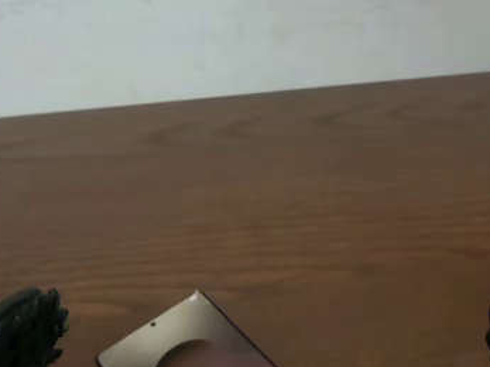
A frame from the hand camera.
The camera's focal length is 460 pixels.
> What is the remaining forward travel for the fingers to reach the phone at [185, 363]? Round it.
About 11cm.
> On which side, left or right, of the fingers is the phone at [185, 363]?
Left.
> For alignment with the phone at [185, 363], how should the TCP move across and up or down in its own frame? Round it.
5cm left / 16cm down.
